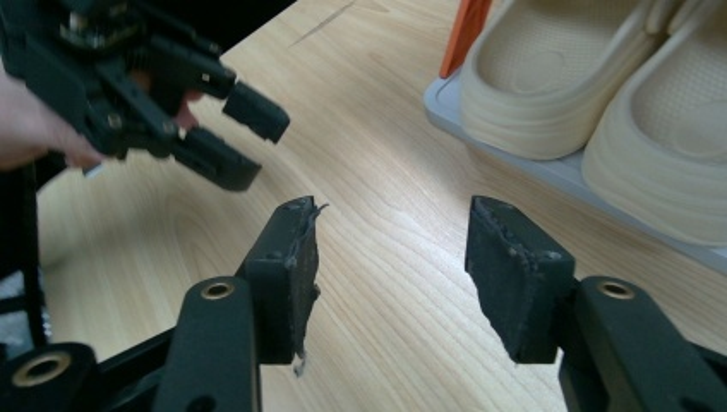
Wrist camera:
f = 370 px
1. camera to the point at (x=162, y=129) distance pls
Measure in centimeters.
Approx. 17.3 centimeters.
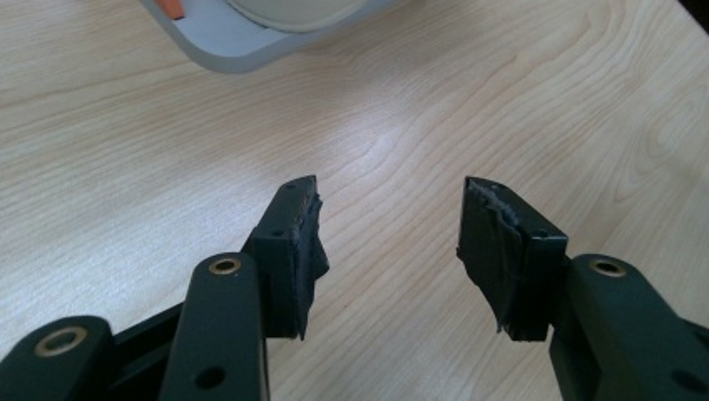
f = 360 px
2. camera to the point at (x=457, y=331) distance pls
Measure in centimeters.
Approx. 17.7 centimeters.
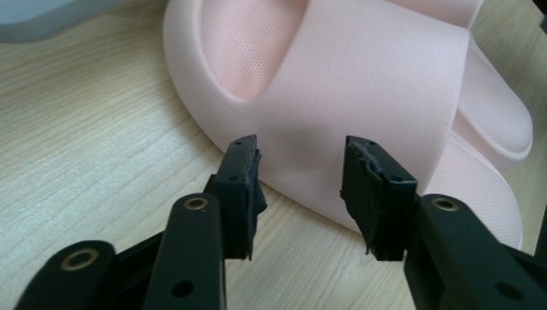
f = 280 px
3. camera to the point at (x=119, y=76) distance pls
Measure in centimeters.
Approx. 13.9 centimeters.
